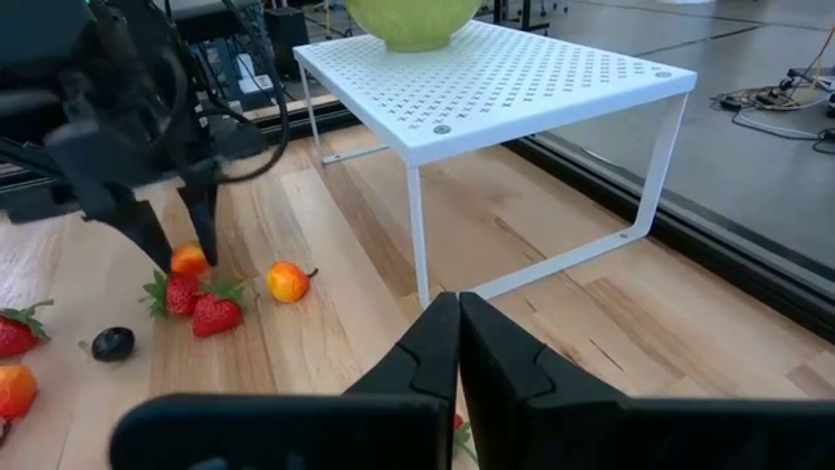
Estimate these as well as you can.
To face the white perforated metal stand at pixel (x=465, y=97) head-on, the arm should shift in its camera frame up.
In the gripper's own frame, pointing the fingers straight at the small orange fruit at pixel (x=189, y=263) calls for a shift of 20.1 cm to the left and 8.8 cm down.
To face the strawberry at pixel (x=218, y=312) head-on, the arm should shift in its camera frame down.
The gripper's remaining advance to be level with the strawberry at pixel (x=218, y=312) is 16.8 cm.
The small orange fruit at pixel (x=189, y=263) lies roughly 31.1 cm from the fingertips.
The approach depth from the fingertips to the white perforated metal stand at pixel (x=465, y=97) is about 20.3 cm.
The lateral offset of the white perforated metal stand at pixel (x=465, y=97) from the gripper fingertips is 1.9 cm to the right.
